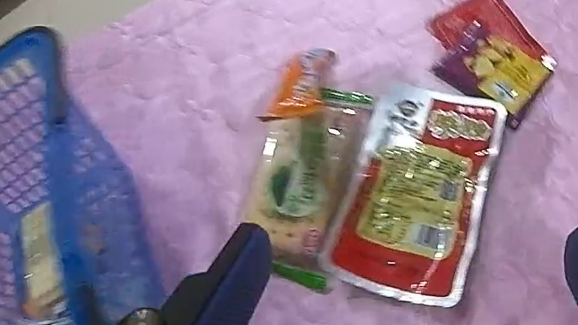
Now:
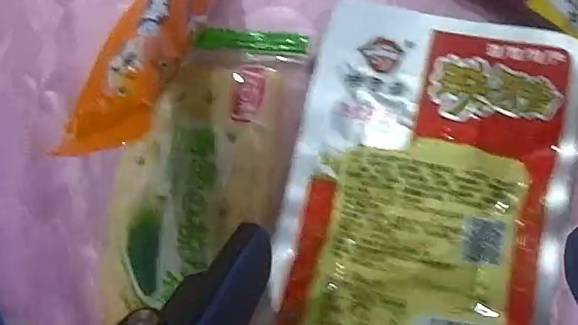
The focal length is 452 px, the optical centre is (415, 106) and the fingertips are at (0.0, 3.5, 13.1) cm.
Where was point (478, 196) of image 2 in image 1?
[448, 170]
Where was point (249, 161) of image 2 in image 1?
[340, 148]
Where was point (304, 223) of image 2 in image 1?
[365, 177]
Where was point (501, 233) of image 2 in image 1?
[457, 187]
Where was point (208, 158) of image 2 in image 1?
[321, 145]
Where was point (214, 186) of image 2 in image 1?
[323, 157]
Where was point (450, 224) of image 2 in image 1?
[434, 181]
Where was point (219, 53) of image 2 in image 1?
[326, 100]
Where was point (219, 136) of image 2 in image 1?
[327, 136]
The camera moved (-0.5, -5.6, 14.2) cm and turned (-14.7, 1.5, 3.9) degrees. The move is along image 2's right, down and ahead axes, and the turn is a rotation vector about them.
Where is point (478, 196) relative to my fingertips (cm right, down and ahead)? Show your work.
Match in image 1: (448, 170)
Lens distortion: small
Without the rotation = (448, 170) rotated by (14.7, -1.5, -3.9) degrees = (436, 51)
Disparity in y = 51 - 196 = -145 px
Pixels from centre = 51 - 106 = -55 px
Depth = (focal length * move down - pixels from centre * move ahead) / disparity = (452 * (-5.6) - (-55) * 14.2) / (-145) = (-2531.2 - (-781)) / (-145) = -1750.2 / (-145) = 12.1 cm
Right of the camera = (x - centre x) * depth / focal length = (478 - 415) * 12.1 / 452 = 1.7 cm
Down from the camera = (y - centre y) * depth / focal length = (196 - 106) * 12.1 / 452 = 2.4 cm
From the fingertips = (right, down, depth) - fingertips = (1.7, 2.4, 12.1) - (0.0, 3.5, 13.1) = (1.7, -1.1, -1.0) cm
Between the fingers? maybe
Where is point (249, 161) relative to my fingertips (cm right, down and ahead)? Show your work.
Match in image 1: (340, 148)
Lens distortion: small
Without the rotation = (340, 148) rotated by (14.7, -1.5, -3.9) degrees = (326, 37)
Disparity in y = 37 - 161 = -124 px
Pixels from centre = 37 - 106 = -69 px
Depth = (focal length * move down - pixels from centre * move ahead) / disparity = (452 * (-5.6) - (-69) * 14.2) / (-124) = (-2531.2 - (-979.8)) / (-124) = -1551.4 / (-124) = 12.5 cm
Right of the camera: about -4.8 cm
Down from the camera: about 1.6 cm
From the fingertips = (right, down, depth) - fingertips = (-4.8, 1.6, 12.5) - (0.0, 3.5, 13.1) = (-4.8, -1.9, -0.6) cm
Between the fingers? no
